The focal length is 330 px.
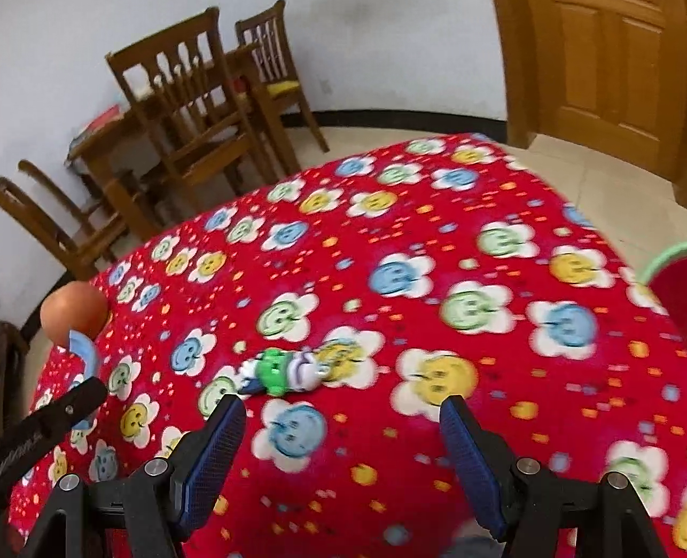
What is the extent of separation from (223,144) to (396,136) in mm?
989

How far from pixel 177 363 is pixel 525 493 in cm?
20.9

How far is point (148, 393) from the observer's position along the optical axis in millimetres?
187

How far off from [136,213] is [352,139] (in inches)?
49.41

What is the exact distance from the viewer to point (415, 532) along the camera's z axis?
0.098m

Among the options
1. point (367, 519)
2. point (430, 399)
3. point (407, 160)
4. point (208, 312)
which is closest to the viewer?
point (367, 519)

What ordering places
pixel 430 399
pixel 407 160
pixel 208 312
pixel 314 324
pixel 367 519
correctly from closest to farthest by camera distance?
pixel 367 519 < pixel 430 399 < pixel 314 324 < pixel 208 312 < pixel 407 160

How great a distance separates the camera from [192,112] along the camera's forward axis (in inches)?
37.02

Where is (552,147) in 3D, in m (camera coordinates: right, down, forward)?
(0.995, -0.664, 1.277)

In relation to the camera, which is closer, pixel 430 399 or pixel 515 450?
pixel 515 450

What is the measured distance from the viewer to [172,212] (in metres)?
1.369

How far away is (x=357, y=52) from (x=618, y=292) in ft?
6.139

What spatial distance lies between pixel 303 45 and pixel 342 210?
78.58 inches

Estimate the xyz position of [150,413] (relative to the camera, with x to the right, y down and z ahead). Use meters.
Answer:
(-0.125, 0.083, 0.173)

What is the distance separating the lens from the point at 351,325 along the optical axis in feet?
0.586

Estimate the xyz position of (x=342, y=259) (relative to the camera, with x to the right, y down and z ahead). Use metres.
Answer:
(-0.001, -0.013, 0.220)

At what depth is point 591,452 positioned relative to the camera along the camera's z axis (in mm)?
93

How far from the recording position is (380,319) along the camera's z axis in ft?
0.580

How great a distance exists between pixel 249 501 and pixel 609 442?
0.537 ft

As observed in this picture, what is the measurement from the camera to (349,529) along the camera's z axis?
0.105m

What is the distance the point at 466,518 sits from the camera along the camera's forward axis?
0.095 m

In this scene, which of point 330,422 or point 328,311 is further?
point 328,311
